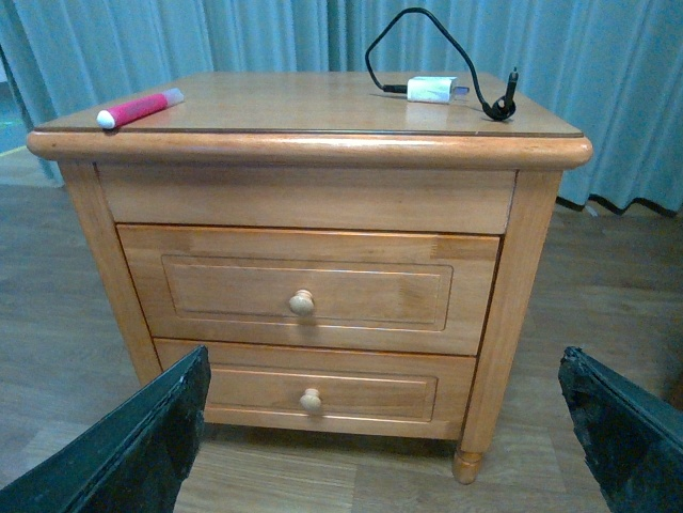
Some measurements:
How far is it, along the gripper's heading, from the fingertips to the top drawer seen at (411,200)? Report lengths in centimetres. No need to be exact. Something like 28 centimetres.
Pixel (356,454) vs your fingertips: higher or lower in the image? In the image, pixel (356,454) appears lower than the fingertips.
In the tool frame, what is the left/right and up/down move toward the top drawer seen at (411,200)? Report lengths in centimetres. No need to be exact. The alignment correction needed for the top drawer seen at (411,200) in the gripper's own frame is 5 centimetres right and 7 centimetres down.
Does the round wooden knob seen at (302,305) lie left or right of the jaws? I'm going with left.
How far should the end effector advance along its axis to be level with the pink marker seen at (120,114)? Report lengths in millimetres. Close to 308 millimetres.
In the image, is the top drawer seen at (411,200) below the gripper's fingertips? No.
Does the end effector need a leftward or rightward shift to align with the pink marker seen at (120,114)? Pretty sure it's left.
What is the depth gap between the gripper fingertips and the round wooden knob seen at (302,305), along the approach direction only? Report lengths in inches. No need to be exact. Roughly 11 inches ahead of the tips.
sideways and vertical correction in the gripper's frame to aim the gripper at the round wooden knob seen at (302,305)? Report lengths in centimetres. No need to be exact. The alignment correction needed for the round wooden knob seen at (302,305) in the end effector's frame is 5 centimetres left and 18 centimetres down.
